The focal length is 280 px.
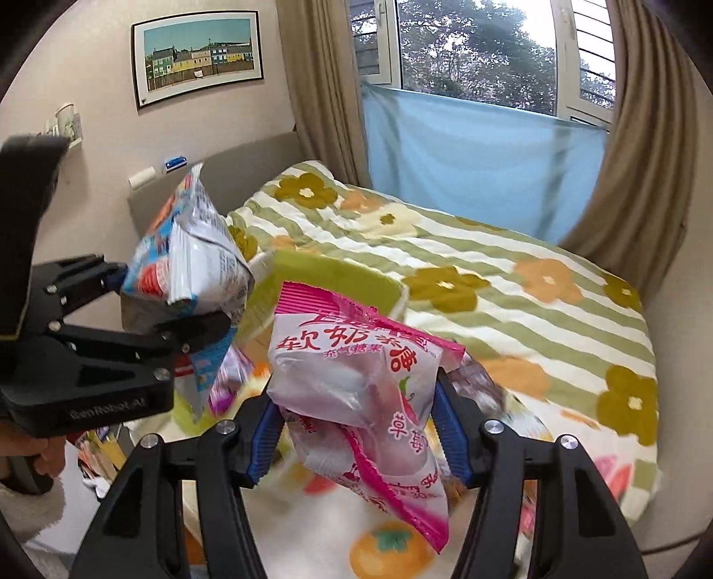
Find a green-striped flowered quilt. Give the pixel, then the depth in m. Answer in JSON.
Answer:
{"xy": [513, 276], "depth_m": 0.832}

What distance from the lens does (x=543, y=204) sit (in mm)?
1093

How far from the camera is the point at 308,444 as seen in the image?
10.9 cm

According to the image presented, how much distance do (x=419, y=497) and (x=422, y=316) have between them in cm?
64.4

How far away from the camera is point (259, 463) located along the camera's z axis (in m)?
0.07

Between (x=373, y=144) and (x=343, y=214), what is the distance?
0.60 metres

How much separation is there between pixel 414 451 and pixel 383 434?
0.056ft

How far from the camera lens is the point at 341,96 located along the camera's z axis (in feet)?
3.84

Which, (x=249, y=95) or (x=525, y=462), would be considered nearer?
(x=525, y=462)

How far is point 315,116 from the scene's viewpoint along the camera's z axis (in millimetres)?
1292

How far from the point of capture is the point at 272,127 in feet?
4.28

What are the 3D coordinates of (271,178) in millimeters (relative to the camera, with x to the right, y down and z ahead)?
(-472, -687, 1335)

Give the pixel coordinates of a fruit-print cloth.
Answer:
(388,548)

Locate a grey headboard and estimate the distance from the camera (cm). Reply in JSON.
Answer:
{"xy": [214, 178], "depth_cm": 109.6}

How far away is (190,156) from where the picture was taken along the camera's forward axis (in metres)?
0.99

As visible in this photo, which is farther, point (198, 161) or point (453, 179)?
point (453, 179)

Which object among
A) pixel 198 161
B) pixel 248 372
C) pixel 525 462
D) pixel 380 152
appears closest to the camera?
pixel 525 462

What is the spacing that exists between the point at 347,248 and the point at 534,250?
2.468 ft

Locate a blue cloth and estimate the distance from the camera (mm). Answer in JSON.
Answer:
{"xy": [468, 147], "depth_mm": 1158}

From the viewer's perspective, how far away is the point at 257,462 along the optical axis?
0.227 ft

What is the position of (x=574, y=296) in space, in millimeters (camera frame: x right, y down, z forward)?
(750, -26, 731)

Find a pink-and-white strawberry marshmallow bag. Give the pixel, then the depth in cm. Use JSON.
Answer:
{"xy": [361, 392], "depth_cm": 9.9}
